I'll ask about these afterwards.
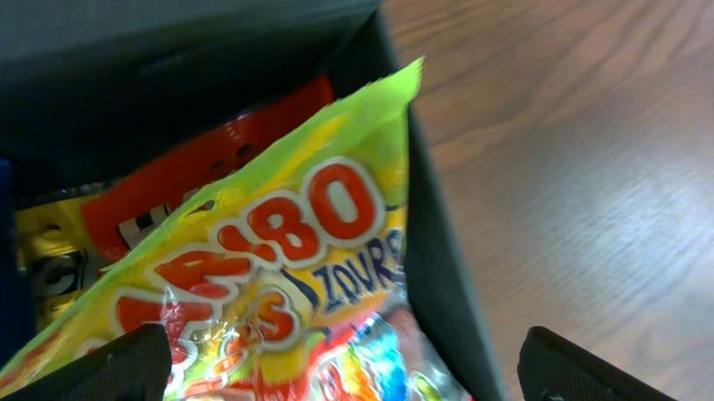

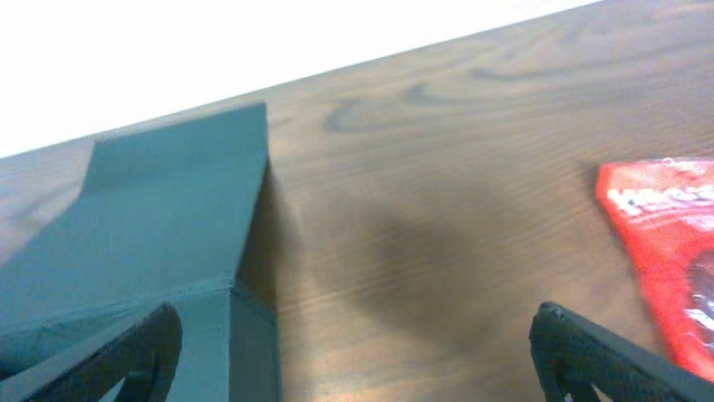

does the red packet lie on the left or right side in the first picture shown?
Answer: left
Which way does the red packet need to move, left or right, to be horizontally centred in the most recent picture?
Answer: left
